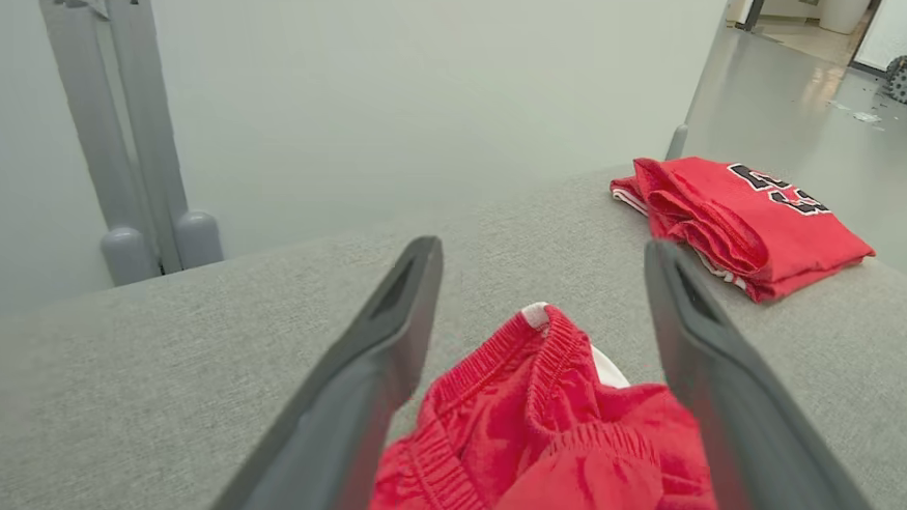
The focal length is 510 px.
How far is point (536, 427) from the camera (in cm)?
22.1
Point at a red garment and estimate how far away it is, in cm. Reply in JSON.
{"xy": [764, 251], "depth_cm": 37.3}
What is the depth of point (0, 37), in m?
0.391
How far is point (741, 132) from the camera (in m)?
2.338
